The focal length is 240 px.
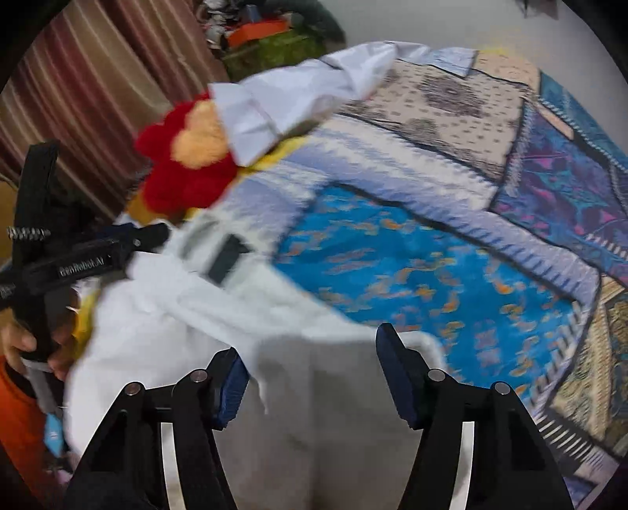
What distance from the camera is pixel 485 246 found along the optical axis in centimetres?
14.8

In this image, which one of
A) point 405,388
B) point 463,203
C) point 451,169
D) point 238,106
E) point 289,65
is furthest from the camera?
point 289,65

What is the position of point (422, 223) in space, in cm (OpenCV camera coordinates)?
(8.5, -3.4, 17.9)

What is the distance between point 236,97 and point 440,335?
0.438 m

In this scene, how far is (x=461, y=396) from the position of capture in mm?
60

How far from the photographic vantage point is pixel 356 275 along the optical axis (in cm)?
19.2

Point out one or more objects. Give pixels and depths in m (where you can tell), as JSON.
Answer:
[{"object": "patchwork bedspread", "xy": [412, 251], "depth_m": 0.177}, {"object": "white garment", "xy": [220, 345]}]

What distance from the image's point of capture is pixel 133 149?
3.205 ft

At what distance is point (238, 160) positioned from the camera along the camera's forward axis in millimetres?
323

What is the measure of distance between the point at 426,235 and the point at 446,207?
0.035 m

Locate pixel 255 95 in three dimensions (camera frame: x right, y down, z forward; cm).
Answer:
(-10.5, -28.7, 32.7)

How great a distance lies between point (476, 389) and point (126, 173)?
64.74 inches

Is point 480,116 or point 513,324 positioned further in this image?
point 480,116

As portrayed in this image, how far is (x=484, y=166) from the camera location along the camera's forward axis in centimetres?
20.6

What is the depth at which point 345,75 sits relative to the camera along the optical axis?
345 mm

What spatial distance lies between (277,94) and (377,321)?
0.382 m

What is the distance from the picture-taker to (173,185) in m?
0.312

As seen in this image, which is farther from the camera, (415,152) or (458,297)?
(415,152)
